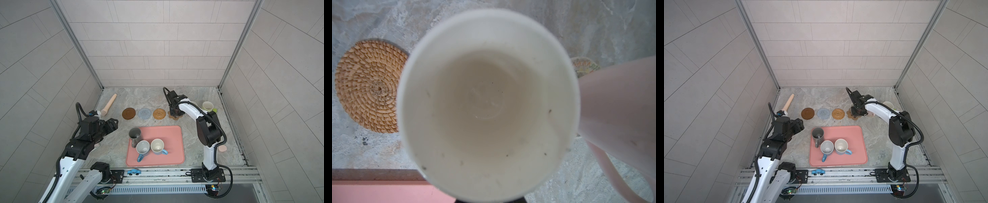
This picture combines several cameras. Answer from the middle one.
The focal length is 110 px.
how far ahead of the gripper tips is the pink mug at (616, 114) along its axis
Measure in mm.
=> 6 mm.
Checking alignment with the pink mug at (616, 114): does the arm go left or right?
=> Right.
